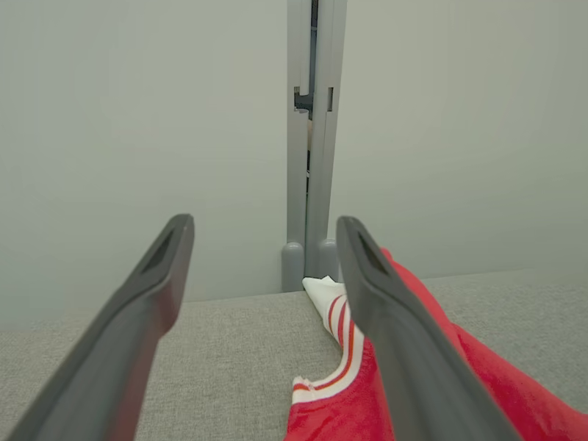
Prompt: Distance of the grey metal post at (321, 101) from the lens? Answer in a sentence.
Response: The camera is 53.6 cm from the grey metal post at (321, 101).

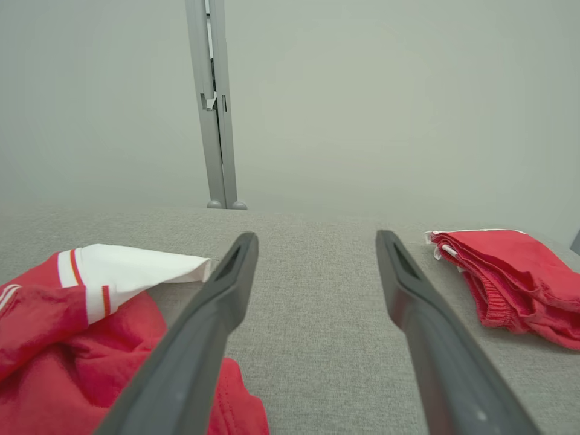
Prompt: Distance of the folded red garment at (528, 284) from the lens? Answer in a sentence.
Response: The camera is 22.4 cm from the folded red garment at (528, 284).

